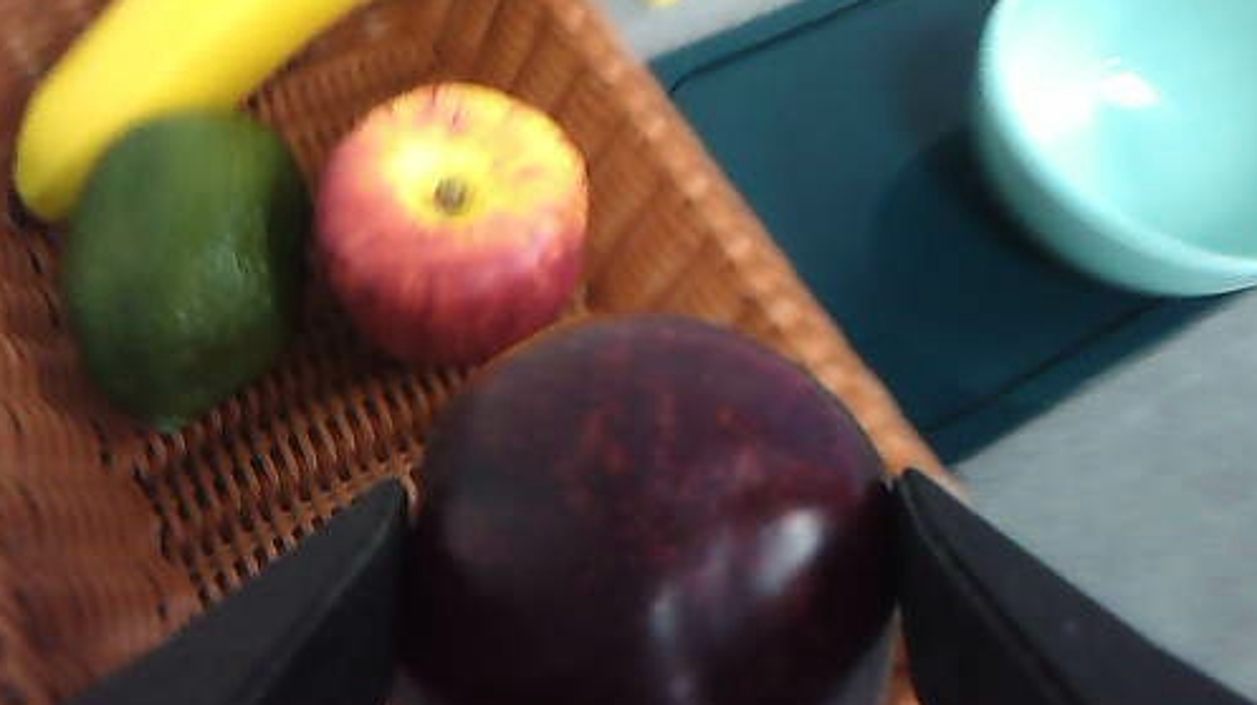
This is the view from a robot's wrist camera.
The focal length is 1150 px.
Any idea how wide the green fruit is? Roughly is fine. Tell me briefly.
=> Maybe 6 cm.
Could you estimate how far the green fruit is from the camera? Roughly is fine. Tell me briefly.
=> 27 cm, roughly.
